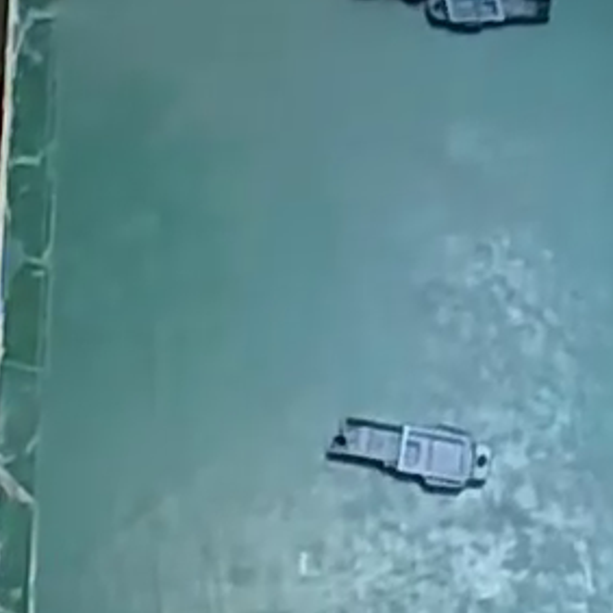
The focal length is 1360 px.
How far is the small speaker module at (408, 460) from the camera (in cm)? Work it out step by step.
Opposite edges: (331, 438), (489, 470)
Physical size ≈ 4.1 cm
Size in the image = √((489 − 331)² + (470 − 438)²) = 161 px
Distance = focal length × physical size / size in the image = 1360 × 4.1 / 161 = 34.6 cm
